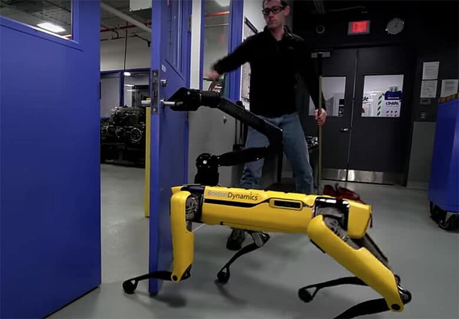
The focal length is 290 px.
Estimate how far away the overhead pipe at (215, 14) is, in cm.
339.8
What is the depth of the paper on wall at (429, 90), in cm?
431.6
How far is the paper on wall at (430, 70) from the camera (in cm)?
427.3
